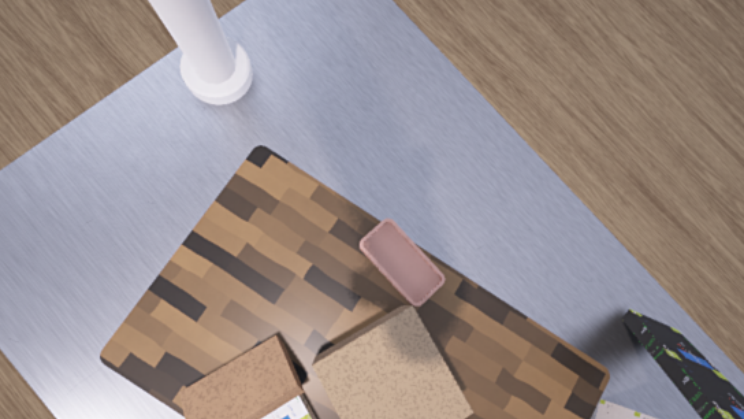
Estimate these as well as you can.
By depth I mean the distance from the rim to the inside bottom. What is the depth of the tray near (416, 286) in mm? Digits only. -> 8
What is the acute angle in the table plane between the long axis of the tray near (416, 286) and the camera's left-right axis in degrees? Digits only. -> 47
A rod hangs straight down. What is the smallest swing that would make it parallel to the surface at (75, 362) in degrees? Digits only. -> 90
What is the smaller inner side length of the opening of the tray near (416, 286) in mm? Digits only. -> 48
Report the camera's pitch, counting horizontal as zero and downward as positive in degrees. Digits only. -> 75
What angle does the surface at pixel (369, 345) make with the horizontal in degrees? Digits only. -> 0
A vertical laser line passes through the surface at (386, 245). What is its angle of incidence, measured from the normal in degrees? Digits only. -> 0
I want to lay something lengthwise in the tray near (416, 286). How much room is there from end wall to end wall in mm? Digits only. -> 106
